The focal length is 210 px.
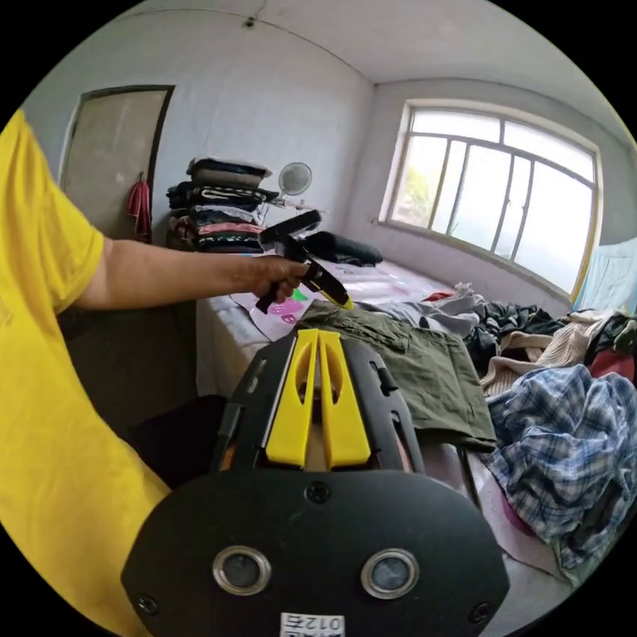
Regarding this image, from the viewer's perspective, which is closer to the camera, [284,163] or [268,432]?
[268,432]

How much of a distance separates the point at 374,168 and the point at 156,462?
382.9 cm

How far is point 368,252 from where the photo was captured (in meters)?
1.94

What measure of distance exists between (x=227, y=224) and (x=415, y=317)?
3.867 feet

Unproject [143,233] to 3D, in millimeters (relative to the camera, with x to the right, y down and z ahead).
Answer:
(-1808, -913, 1610)

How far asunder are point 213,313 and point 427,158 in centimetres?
347.9

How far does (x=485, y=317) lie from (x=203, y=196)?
1652 mm

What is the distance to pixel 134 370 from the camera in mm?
1152

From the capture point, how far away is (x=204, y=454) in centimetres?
40.1

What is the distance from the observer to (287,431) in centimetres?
6.3

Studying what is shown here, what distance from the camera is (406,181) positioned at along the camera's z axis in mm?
2678

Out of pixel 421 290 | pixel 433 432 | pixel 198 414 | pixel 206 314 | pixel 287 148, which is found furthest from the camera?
pixel 287 148

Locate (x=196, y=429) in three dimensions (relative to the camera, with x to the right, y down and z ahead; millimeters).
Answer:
(-323, 293, 451)

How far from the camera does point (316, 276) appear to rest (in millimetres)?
387

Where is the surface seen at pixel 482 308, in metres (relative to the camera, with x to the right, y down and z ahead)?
(0.809, -0.056, 0.855)

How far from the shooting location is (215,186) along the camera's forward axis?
1024 mm

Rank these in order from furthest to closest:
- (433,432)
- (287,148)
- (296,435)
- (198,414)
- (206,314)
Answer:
(287,148) → (206,314) → (198,414) → (433,432) → (296,435)

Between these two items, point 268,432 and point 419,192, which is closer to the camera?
point 268,432

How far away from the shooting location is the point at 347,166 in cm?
282.8

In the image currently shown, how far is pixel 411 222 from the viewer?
2.82 m

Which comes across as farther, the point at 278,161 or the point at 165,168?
the point at 278,161

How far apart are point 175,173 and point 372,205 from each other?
107.68 inches

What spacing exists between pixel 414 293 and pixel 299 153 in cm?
236.1
